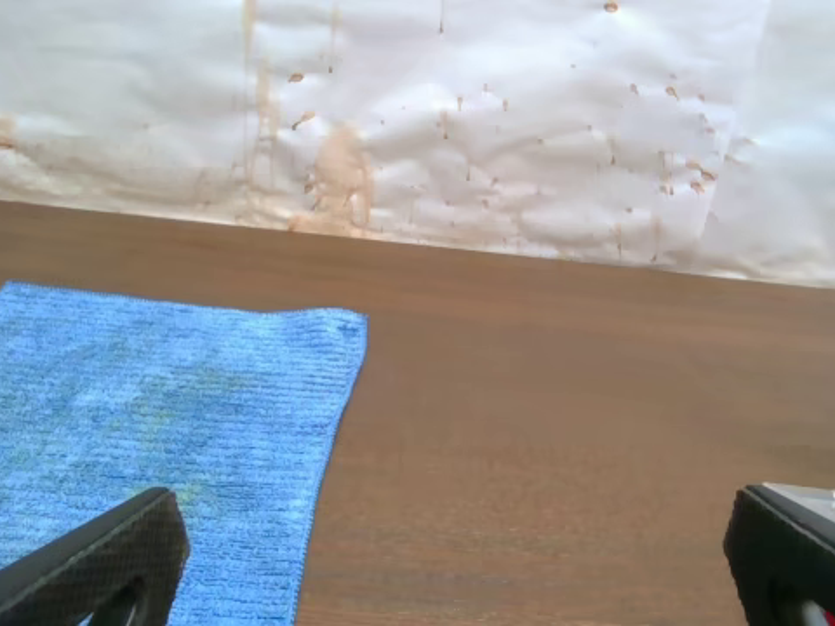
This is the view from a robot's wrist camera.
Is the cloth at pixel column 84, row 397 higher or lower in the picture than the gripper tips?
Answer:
higher
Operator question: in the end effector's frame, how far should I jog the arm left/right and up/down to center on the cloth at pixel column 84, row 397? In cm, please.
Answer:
23.8 centimetres to the left, then 12.8 centimetres down
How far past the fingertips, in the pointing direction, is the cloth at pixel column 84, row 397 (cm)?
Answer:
20.4 centimetres
